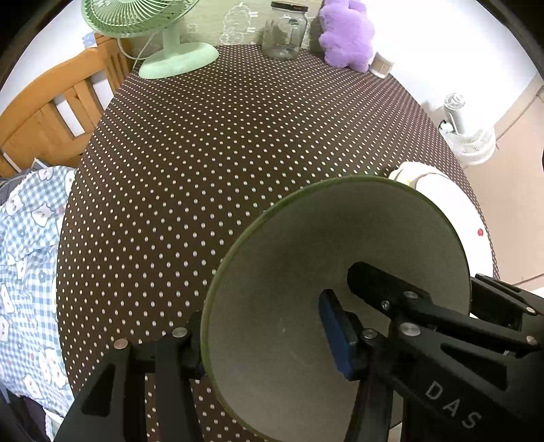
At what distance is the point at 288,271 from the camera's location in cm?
10.0

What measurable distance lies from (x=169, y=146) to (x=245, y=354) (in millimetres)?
228

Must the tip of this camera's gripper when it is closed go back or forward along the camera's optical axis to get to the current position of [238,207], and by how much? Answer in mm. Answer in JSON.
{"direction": "forward", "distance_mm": 60}

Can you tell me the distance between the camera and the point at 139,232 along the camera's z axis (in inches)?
6.68

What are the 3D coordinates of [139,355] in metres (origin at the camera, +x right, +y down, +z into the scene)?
(-0.054, 0.047, 0.061)

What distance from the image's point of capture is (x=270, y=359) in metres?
0.09

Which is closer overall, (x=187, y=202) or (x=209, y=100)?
(x=187, y=202)

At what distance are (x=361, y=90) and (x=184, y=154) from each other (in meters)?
0.36

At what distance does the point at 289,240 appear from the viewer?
0.298 feet

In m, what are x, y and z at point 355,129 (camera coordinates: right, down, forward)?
(0.118, -0.156, 0.259)

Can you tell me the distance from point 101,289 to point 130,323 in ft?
0.15

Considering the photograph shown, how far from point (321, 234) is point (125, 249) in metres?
0.17

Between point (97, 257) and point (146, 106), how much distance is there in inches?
9.11

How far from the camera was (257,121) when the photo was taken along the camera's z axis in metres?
0.23

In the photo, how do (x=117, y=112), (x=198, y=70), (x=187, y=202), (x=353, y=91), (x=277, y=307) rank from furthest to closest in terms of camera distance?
1. (x=353, y=91)
2. (x=198, y=70)
3. (x=117, y=112)
4. (x=187, y=202)
5. (x=277, y=307)

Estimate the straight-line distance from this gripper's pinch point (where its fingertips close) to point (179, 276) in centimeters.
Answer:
8.6

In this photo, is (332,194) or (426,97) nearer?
(332,194)

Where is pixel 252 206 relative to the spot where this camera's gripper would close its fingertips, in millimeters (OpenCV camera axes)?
(-20, -62, 62)

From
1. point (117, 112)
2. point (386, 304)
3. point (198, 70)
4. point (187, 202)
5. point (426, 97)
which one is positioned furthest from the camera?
point (426, 97)

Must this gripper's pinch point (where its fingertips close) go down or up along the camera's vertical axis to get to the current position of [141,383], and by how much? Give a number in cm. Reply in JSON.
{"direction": "down", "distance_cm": 2.3}

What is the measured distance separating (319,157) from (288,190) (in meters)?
0.06

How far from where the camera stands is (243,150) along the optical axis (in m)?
0.21

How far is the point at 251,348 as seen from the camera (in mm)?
83

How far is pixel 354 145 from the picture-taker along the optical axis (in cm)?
24.5

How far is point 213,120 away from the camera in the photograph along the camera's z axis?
0.23 meters

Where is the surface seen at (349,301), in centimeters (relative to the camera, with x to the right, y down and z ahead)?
(4.5, 3.8, 11.5)

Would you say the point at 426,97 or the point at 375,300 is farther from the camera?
the point at 426,97
